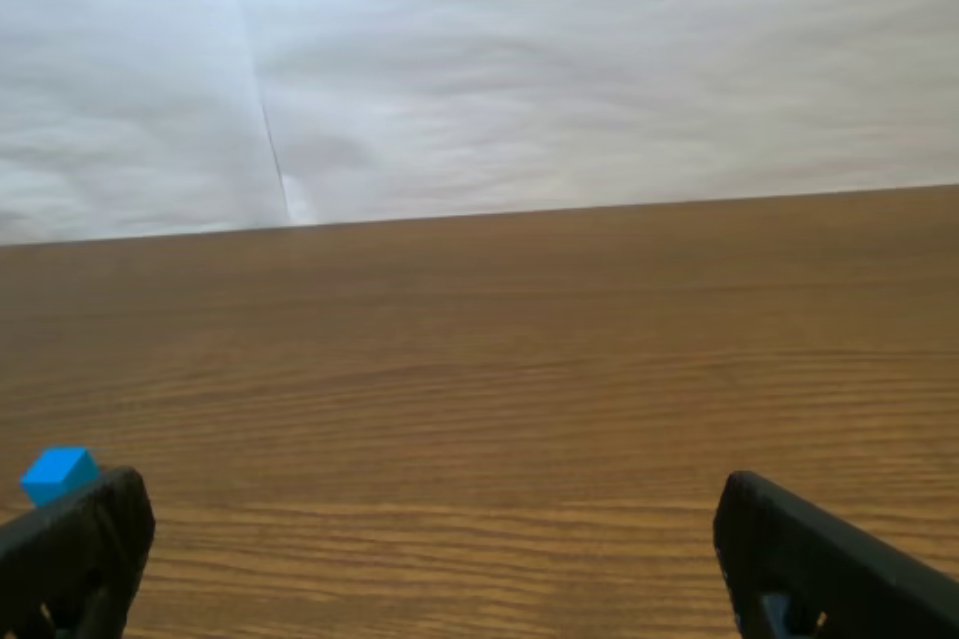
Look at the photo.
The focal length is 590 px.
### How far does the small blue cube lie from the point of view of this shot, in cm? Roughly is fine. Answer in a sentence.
The camera's distance to the small blue cube comes out to 33 cm.

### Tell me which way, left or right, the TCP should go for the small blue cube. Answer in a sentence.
Relative to the gripper, the small blue cube is on the left.

